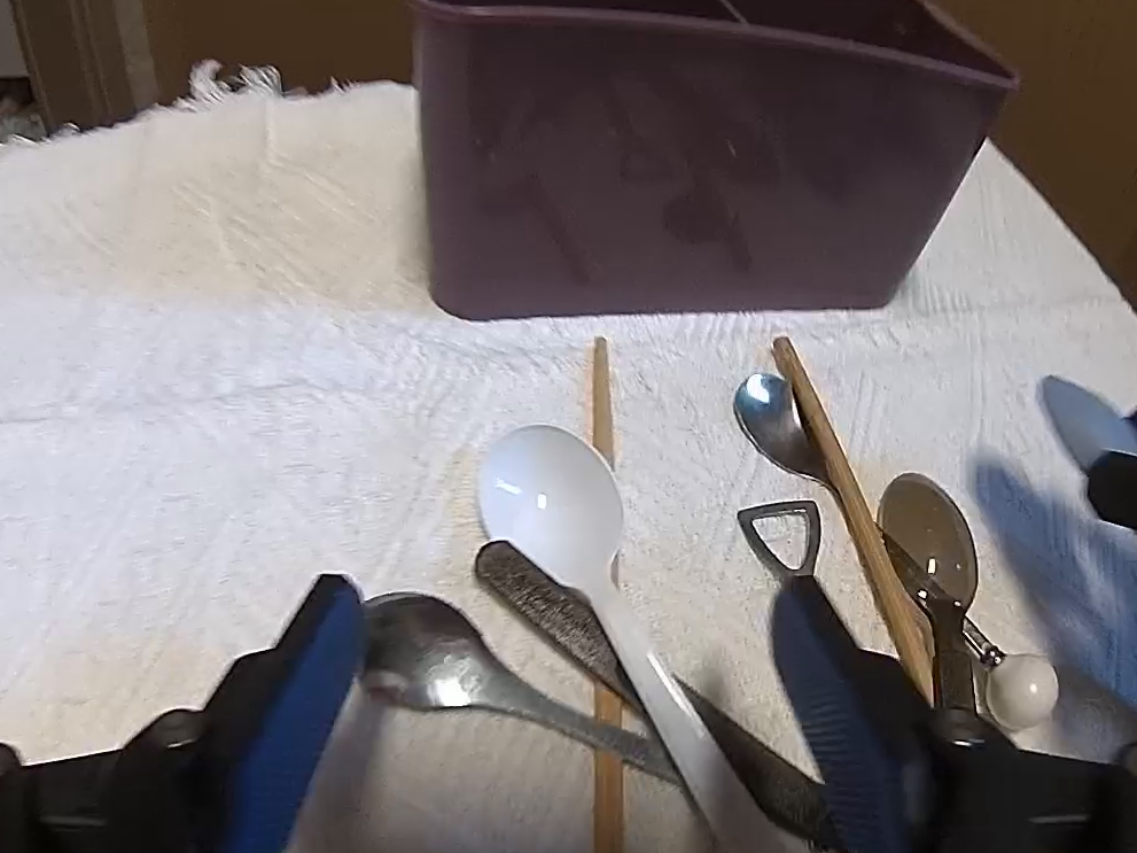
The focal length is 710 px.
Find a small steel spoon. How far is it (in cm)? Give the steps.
Position in the image: (769, 418)
Edge pixels: (752, 374), (792, 474)
Size in pixels = √((792 − 752)² + (474 − 374)²) = 108 px
Physical size ≈ 3.4 cm
Depth = focal length × physical size ÷ size in pixels = 710 × 3.4 ÷ 108 = 22.4 cm
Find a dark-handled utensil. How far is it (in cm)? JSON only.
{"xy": [562, 613], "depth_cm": 16.6}
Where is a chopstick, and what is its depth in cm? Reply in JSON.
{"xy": [607, 815], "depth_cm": 13.9}
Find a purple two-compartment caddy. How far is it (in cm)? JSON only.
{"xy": [688, 171], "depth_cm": 19.0}
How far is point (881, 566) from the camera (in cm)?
18.1
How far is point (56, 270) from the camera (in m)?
0.219
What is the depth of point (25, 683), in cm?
13.2
